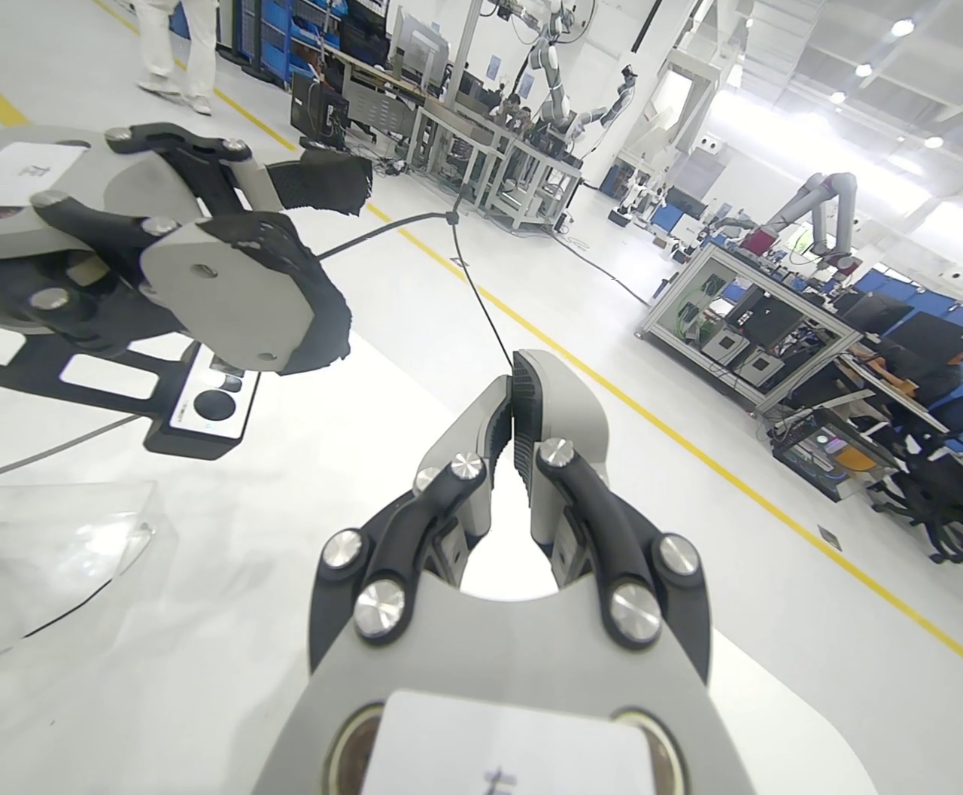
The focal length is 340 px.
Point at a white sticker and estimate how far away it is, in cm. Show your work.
Position in the image: (436, 744)
Edge pixels: (375, 743), (646, 743)
Span in pixels = 646 − 375 = 271 px
Real span ≈ 3.4 cm
Depth = focal length × real span ÷ span in pixels = 340 × 3.4 ÷ 271 = 4.3 cm
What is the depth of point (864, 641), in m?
1.495
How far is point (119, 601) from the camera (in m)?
0.224
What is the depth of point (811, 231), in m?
2.985
